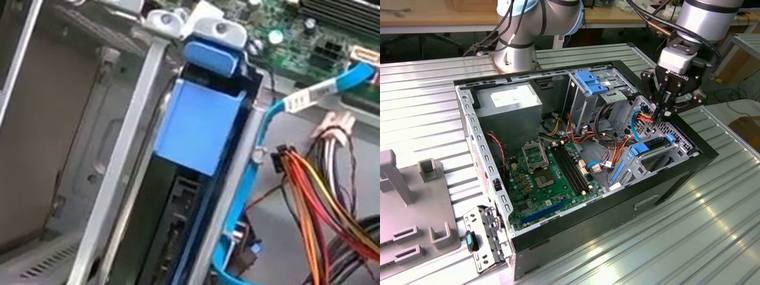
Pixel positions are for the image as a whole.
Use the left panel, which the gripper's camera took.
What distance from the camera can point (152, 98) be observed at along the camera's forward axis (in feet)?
0.624

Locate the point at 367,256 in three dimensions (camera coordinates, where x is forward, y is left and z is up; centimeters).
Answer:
(25.9, -8.5, -5.4)

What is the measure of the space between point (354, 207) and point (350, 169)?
0.028 meters

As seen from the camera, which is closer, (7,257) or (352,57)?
(7,257)

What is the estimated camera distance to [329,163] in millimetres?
303

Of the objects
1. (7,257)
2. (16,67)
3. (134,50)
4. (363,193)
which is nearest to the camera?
(16,67)

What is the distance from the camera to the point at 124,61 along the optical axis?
343 mm

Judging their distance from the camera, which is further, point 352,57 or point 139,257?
point 352,57

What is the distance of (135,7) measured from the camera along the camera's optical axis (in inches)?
7.17

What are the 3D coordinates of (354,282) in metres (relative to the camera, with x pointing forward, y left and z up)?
(0.327, -0.099, -0.084)

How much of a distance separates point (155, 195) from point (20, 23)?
0.071 m

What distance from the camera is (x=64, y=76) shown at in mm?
286

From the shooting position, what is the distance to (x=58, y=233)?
1.114ft

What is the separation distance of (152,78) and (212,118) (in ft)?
0.082

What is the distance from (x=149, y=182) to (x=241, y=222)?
139mm

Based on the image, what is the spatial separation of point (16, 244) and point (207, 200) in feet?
0.471

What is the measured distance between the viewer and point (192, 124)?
181 mm

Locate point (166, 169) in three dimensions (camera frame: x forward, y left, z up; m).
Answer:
(0.187, 0.008, -0.009)

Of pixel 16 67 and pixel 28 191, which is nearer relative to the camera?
pixel 16 67

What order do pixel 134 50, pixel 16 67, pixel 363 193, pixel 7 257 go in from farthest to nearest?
1. pixel 363 193
2. pixel 134 50
3. pixel 7 257
4. pixel 16 67

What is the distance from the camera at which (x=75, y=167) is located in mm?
347

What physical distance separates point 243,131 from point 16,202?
0.137m

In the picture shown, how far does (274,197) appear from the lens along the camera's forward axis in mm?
334
